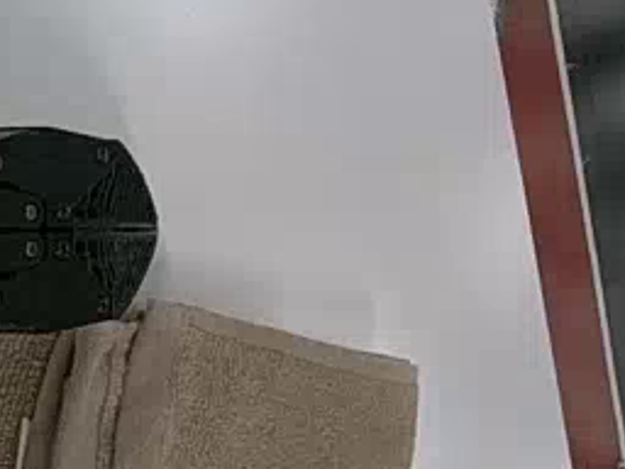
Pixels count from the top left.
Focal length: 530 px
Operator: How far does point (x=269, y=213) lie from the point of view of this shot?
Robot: 28.1 centimeters
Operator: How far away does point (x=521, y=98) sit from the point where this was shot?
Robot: 233.6 centimeters
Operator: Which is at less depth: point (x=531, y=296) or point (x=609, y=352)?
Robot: Point (x=531, y=296)
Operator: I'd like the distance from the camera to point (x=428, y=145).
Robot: 38.1 centimeters
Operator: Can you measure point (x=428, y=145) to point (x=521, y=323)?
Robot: 19.8 centimeters
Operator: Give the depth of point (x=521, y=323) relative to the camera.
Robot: 46.8 centimeters
